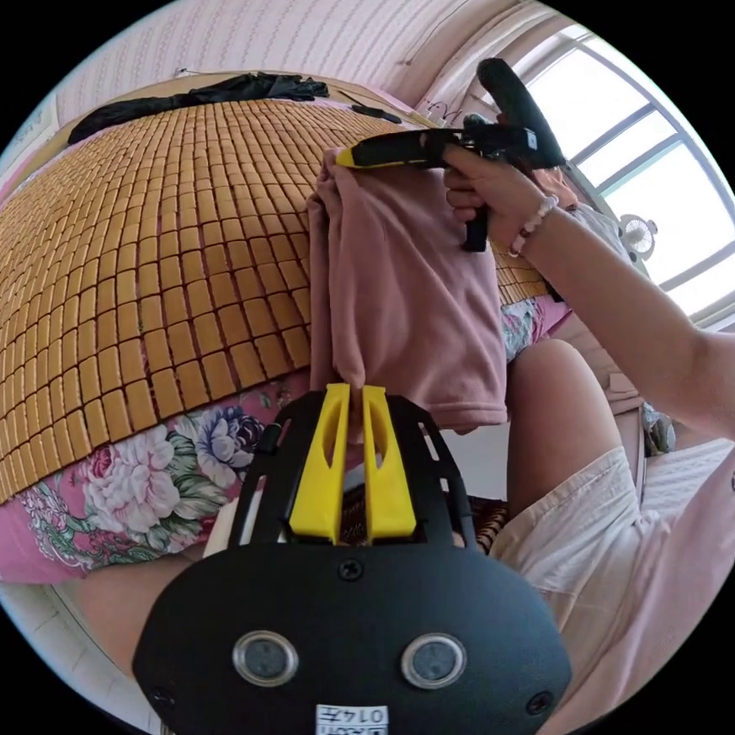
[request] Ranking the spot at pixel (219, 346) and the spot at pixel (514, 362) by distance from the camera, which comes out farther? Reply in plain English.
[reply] Given the spot at pixel (219, 346) and the spot at pixel (514, 362), the farther one from the lens is the spot at pixel (514, 362).
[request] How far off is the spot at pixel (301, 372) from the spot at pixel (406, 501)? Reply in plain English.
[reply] The Euclidean distance from the spot at pixel (406, 501) to the spot at pixel (301, 372) measures 13.3 cm.
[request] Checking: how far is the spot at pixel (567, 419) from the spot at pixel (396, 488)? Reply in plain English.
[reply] The 3D distance between the spot at pixel (567, 419) and the spot at pixel (396, 488) comes to 34.3 cm.
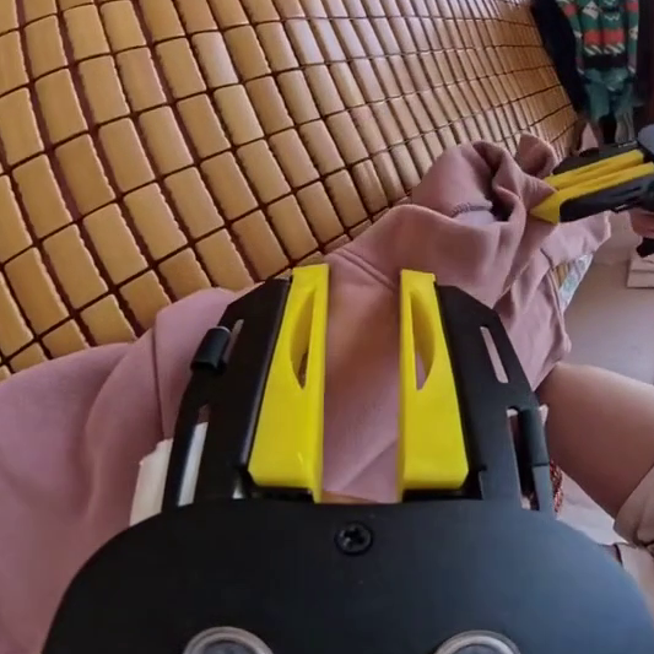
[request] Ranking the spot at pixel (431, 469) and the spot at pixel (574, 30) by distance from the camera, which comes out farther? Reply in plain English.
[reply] Given the spot at pixel (431, 469) and the spot at pixel (574, 30), the farther one from the lens is the spot at pixel (574, 30).
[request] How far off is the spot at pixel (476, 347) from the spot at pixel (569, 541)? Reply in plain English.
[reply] The Euclidean distance from the spot at pixel (569, 541) to the spot at pixel (476, 347) measures 5.4 cm.
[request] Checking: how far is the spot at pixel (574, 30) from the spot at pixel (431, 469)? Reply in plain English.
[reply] The 3D distance between the spot at pixel (574, 30) and the spot at pixel (431, 469) comes to 72.7 cm.
